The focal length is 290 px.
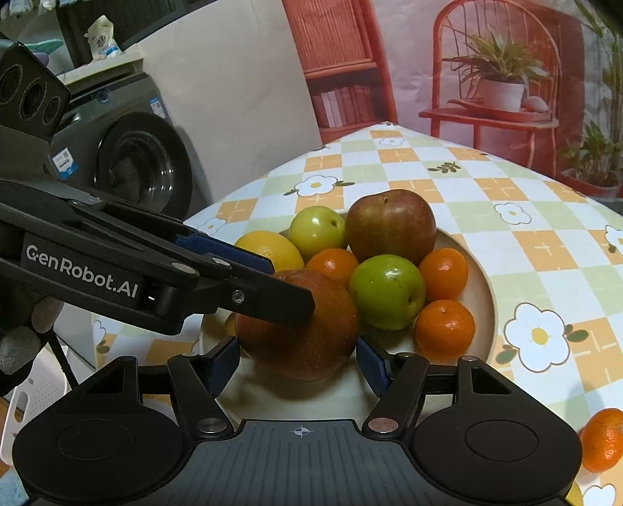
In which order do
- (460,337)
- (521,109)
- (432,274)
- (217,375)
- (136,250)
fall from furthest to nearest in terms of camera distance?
(521,109), (432,274), (460,337), (217,375), (136,250)

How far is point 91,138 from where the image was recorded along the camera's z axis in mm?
658

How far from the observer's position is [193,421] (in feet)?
0.19

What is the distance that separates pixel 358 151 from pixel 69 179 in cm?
78.3

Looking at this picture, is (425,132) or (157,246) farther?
(425,132)

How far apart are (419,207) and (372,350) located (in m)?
0.11

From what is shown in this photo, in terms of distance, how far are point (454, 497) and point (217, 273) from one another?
0.09 metres

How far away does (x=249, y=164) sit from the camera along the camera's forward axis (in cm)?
115.7

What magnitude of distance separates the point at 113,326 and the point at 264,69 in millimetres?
993

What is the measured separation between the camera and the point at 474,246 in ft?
0.72

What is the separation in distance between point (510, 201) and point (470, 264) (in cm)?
15.6

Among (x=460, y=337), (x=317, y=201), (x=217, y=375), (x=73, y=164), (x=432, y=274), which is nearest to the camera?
(x=217, y=375)

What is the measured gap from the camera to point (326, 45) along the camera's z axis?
1.778ft

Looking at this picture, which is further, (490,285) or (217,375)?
(490,285)

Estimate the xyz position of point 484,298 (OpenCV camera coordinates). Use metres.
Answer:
(0.117, 0.016, 0.155)

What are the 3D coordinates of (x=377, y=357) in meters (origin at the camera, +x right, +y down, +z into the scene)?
(0.031, 0.033, 0.106)

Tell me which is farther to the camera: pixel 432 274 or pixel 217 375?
pixel 432 274

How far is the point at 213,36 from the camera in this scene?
0.77 metres

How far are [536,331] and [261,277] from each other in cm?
18.6

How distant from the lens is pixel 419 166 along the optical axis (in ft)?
1.12

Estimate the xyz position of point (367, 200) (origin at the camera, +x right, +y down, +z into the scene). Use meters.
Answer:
(0.049, -0.051, 0.198)

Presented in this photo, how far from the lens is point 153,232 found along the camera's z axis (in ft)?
0.47

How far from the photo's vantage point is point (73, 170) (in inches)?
24.43
